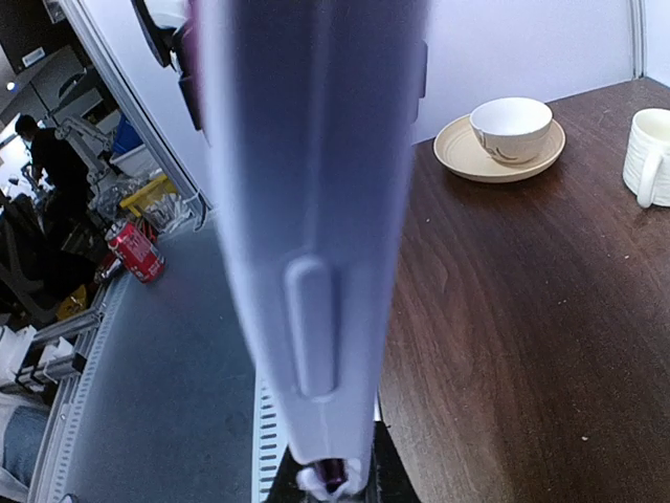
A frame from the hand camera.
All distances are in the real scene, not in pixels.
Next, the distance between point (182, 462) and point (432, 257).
36.2cm.
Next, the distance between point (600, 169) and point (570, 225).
12.7cm.
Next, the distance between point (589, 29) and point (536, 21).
14.1cm.
